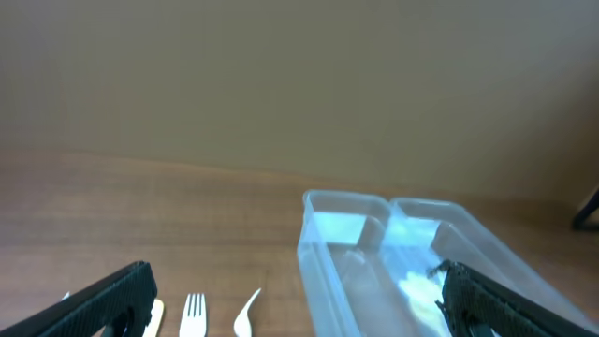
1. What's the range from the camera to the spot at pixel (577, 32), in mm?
The depth is 638 mm.
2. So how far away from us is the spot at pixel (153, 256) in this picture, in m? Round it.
The camera is 0.39 m from the spot at pixel (153, 256).
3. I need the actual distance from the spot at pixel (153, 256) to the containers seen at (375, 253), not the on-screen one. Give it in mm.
Just about 326 mm.
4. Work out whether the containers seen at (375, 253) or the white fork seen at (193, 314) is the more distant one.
The containers is deeper.
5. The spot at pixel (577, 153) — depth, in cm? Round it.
Somewhere near 81 cm.
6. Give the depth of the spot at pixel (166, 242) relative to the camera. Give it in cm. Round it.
42 cm from the camera.
